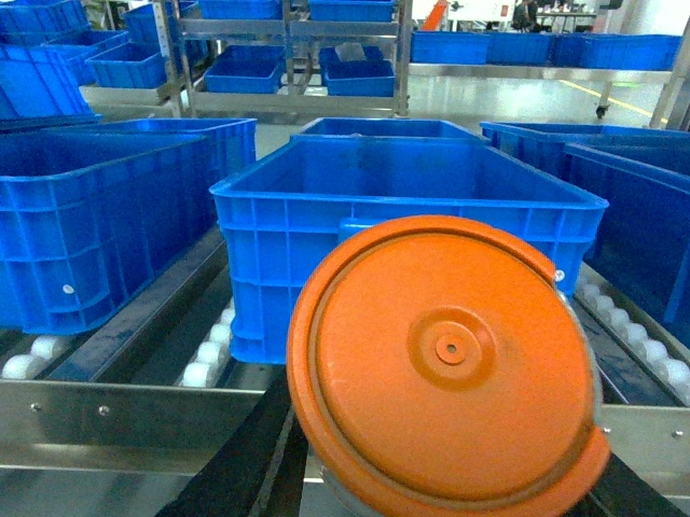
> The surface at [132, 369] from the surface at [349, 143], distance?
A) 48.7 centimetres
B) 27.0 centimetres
A
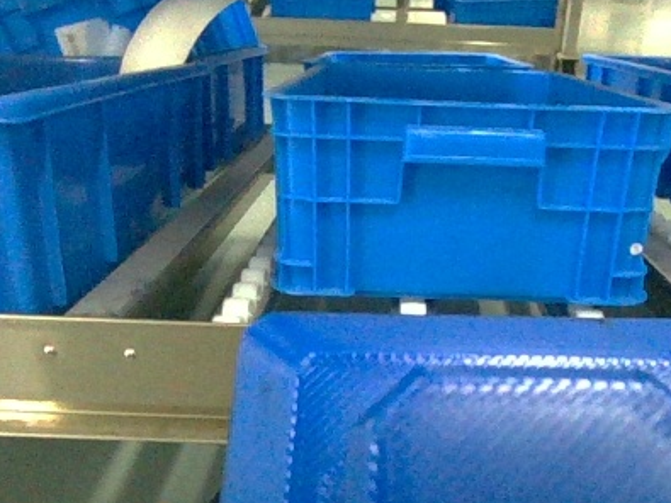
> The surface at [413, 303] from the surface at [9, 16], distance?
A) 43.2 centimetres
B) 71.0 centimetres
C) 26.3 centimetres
B
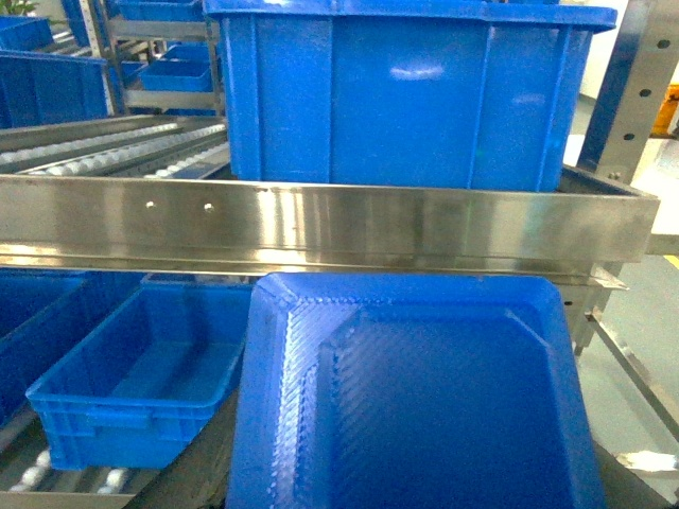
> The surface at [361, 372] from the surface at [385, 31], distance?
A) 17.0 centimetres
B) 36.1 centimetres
B
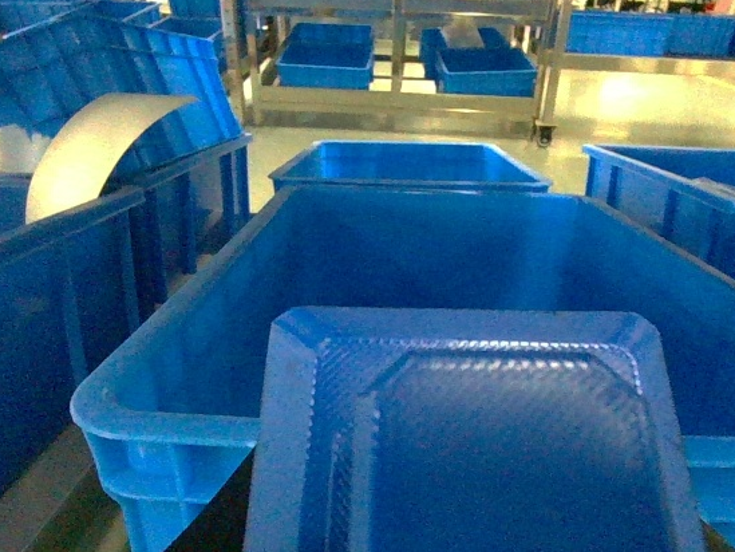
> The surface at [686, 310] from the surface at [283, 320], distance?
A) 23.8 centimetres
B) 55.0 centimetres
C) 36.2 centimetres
C
